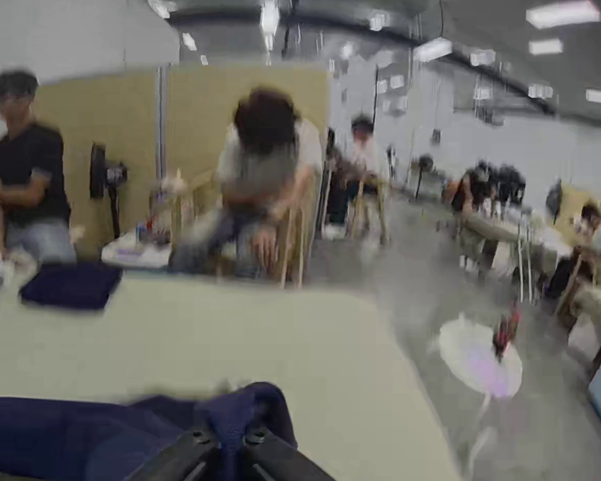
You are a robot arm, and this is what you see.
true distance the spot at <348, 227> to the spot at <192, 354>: 2.76 m
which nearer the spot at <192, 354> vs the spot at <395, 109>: The spot at <192, 354>
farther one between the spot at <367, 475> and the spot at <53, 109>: The spot at <53, 109>
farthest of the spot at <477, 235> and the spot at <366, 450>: The spot at <477, 235>
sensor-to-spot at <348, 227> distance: 3.18 m
